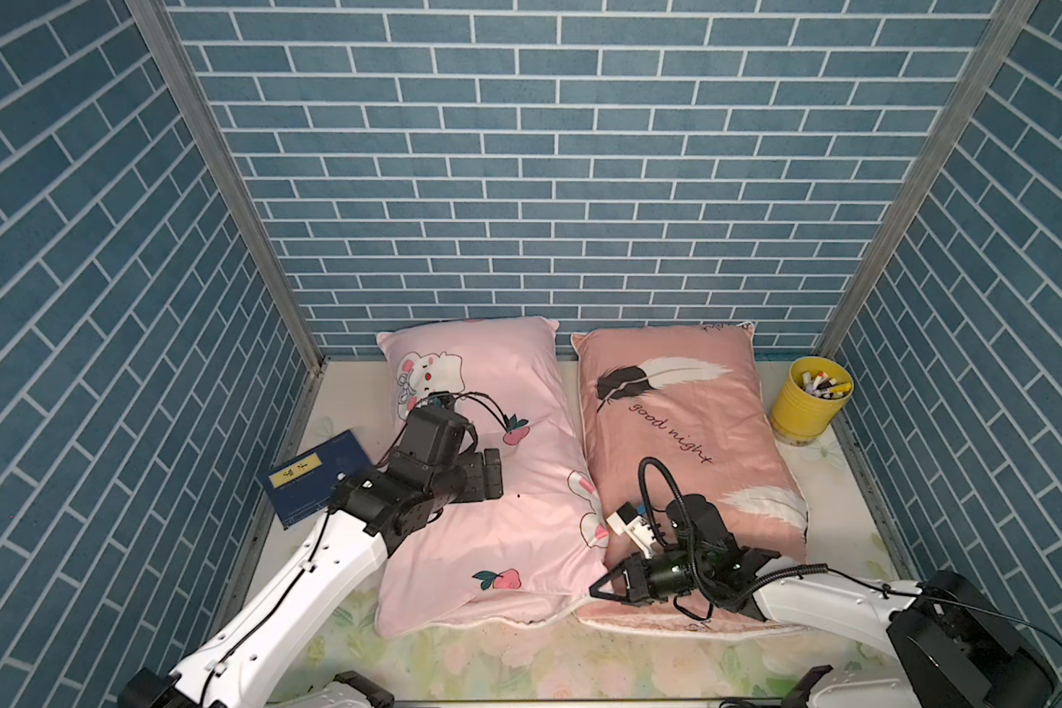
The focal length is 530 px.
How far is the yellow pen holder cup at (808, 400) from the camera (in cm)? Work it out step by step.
Real span ≈ 12.3 cm
Endpoints: (781, 384), (835, 417)
Apparent span = √((835 - 781)² + (417 - 384)²) = 63 px
Depth = focal length × real span / apparent span = 530 × 12.3 / 63 = 103.5 cm
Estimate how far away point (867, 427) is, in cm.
111.1
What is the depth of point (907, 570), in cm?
97.0
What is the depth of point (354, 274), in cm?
109.7
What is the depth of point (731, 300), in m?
1.149
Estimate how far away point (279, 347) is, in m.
1.136
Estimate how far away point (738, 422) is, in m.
1.022
